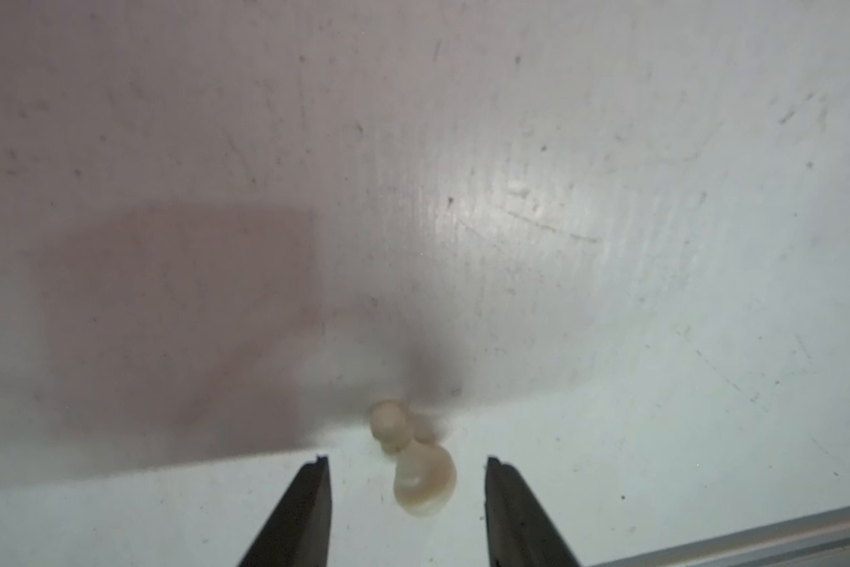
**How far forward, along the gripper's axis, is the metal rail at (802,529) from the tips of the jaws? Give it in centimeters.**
Approximately 4.6 cm.

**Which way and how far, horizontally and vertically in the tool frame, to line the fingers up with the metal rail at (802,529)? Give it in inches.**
You'd move 6.2 in to the right and 3.5 in down.

